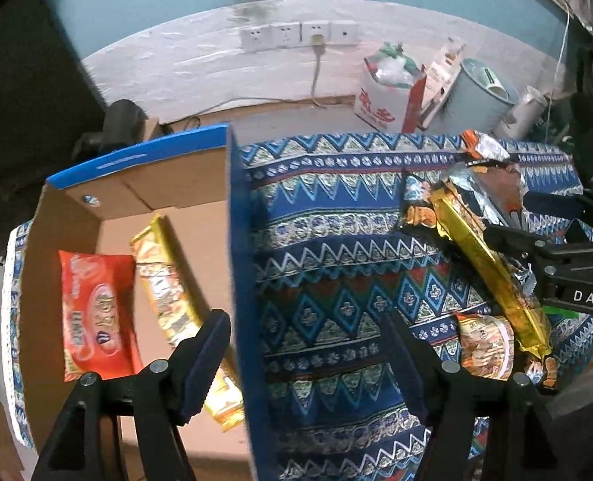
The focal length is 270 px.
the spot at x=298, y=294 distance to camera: 0.241 m.
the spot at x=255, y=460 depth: 0.107 m.
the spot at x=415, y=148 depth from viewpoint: 0.301 m.
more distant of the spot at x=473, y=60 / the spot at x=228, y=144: The spot at x=473, y=60.
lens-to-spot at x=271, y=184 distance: 0.289 m.
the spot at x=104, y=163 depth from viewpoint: 0.195 m.
